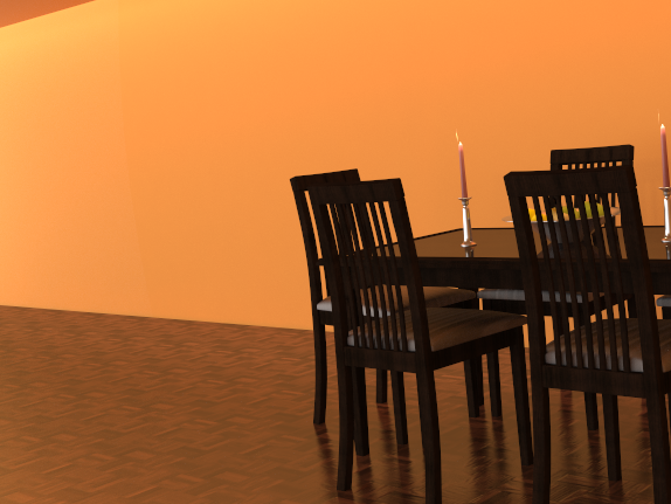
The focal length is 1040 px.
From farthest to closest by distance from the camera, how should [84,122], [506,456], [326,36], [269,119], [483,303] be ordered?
[84,122] > [269,119] > [326,36] > [483,303] > [506,456]

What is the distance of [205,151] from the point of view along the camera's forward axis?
536 centimetres

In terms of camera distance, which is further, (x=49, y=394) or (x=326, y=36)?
(x=326, y=36)

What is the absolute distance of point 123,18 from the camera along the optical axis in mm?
5666

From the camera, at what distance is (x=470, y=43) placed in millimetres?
4191

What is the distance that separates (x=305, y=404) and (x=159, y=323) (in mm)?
2189

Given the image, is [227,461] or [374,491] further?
[227,461]

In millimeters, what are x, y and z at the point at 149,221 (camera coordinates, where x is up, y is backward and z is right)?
(170, -5762, -1045)

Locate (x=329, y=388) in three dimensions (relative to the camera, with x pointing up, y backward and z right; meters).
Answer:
(-0.50, -3.82, -0.03)

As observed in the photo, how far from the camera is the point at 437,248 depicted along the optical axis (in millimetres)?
2908

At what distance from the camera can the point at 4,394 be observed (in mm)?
4193

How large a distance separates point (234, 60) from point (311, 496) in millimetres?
2940

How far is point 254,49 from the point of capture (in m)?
5.02

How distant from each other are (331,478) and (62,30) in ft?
13.5

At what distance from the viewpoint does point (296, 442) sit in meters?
3.17

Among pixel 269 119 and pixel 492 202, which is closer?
pixel 492 202

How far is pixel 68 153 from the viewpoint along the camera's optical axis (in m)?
6.20

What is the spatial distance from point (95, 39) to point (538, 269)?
13.8 feet

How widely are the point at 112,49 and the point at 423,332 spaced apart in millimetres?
3823

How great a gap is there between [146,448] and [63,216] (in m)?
3.38

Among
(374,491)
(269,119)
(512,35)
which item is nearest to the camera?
(374,491)

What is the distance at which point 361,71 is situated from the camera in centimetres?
459

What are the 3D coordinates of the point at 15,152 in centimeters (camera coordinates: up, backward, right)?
(64, -660, -207)
